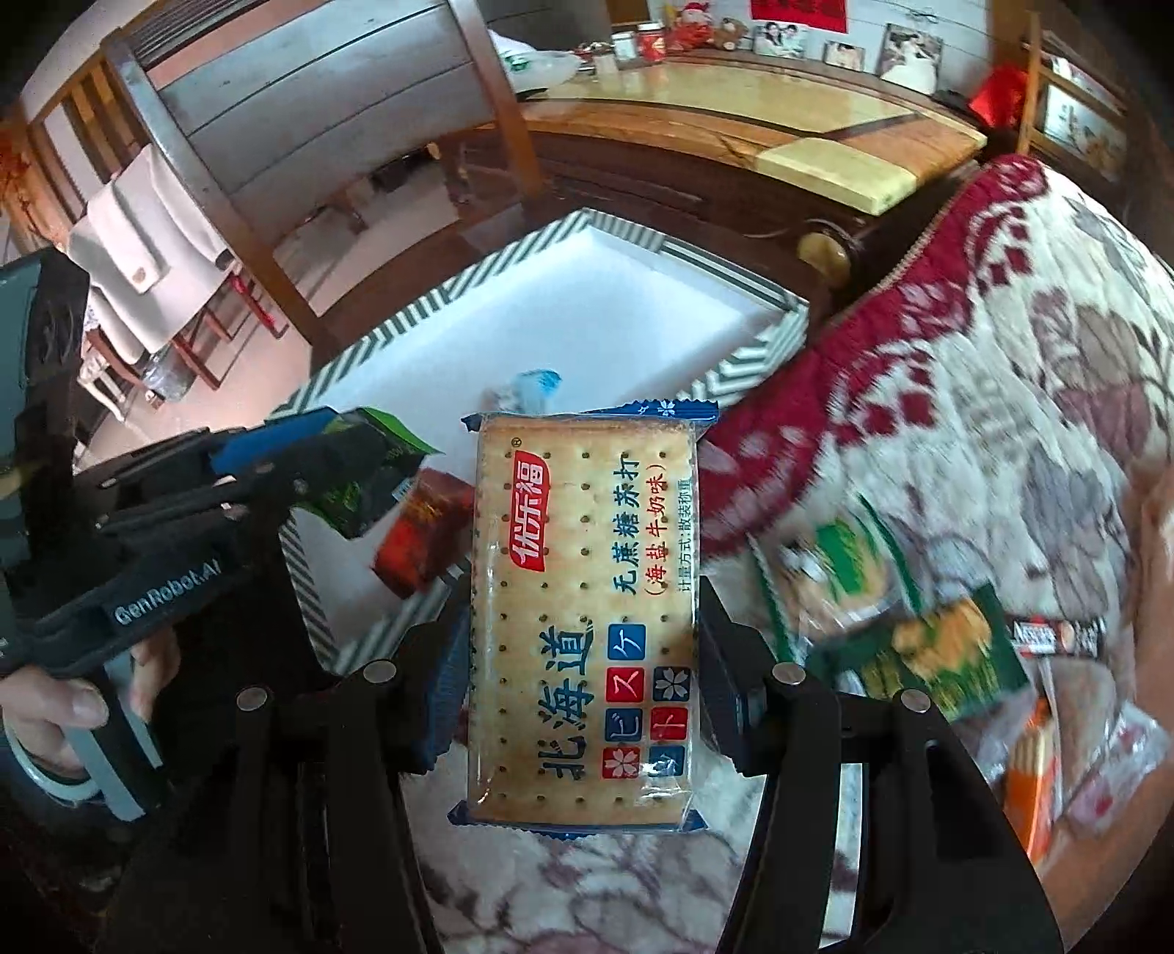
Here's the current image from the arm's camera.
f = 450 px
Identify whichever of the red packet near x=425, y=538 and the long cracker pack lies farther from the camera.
red packet
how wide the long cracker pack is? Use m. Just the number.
0.052
